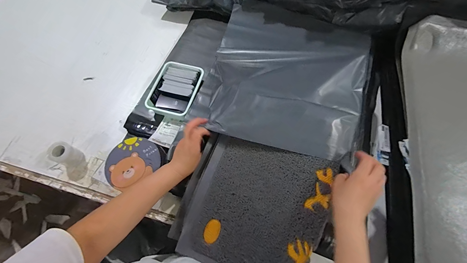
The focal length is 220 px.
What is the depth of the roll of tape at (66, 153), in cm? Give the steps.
Edge pixels: (49, 146), (84, 161)
Real span ≈ 10.0 cm
Span in pixels = sqrt((84 - 49)^2 + (161 - 146)^2) = 38 px
Distance from the camera = focal length * real span / span in pixels = 220 * 10.0 / 38 = 57.9 cm
